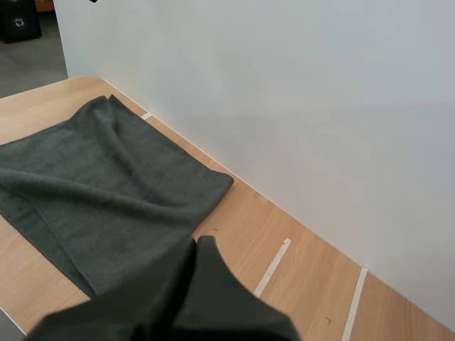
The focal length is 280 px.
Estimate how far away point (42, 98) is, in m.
0.622
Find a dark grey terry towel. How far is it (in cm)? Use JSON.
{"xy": [100, 191], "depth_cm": 49.8}
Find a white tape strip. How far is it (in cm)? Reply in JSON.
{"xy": [277, 259], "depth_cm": 52.8}
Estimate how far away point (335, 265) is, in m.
0.558
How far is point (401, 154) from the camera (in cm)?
41.3
